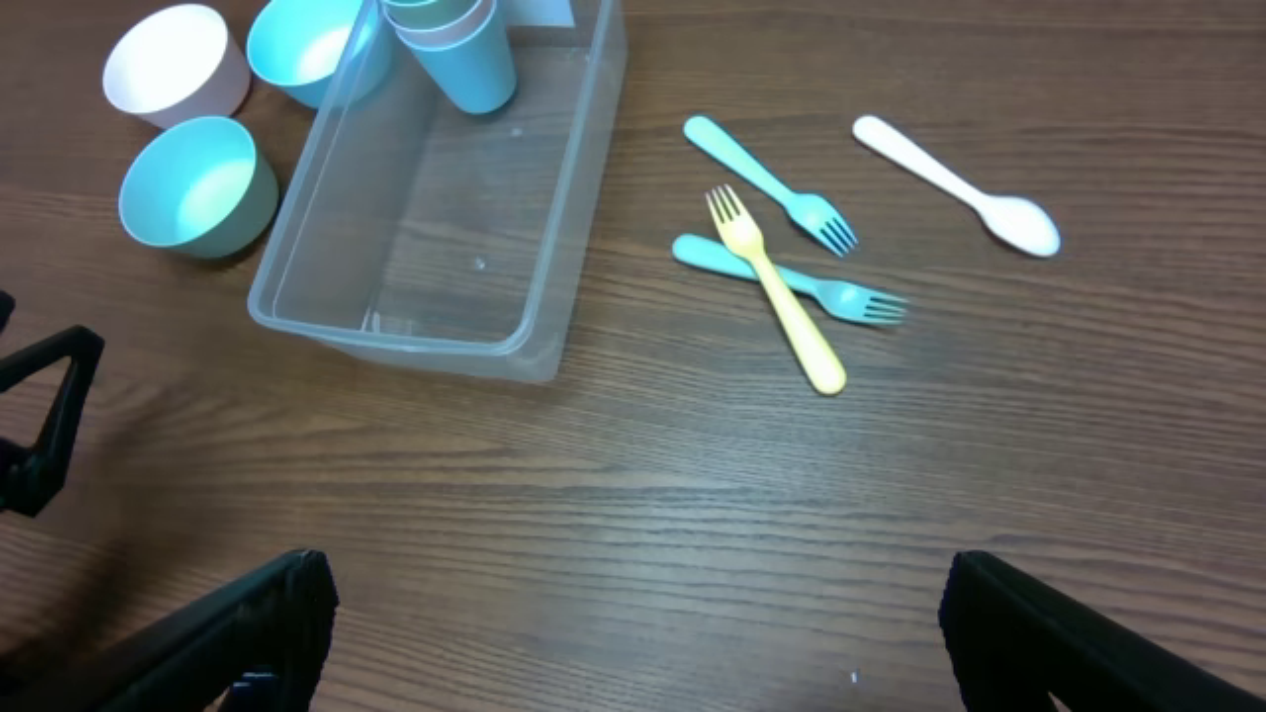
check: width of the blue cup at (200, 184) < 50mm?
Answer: no
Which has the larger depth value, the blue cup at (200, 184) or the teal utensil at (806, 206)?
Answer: blue cup
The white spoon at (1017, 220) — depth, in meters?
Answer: 0.413
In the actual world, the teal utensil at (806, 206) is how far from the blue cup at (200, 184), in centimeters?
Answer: 51.1
